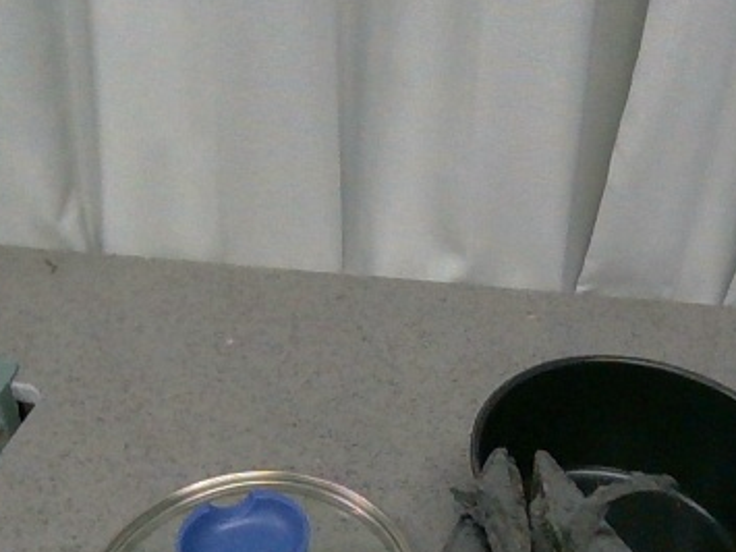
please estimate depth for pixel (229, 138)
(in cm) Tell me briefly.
Pixel (229, 138) sits 64.9 cm from the camera.
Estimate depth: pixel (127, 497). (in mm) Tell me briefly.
From where the picture was taken, pixel (127, 497) is about 478 mm away.
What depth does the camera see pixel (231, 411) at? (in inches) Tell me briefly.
The distance from the camera to pixel (231, 411) is 21.4 in.
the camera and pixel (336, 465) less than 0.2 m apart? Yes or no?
no
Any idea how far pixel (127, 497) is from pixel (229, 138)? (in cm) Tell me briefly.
The real-world distance between pixel (127, 497) and pixel (229, 138) is approximately 28.9 cm.
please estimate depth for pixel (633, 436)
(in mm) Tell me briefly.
The estimated depth of pixel (633, 436) from the camera is 470 mm.
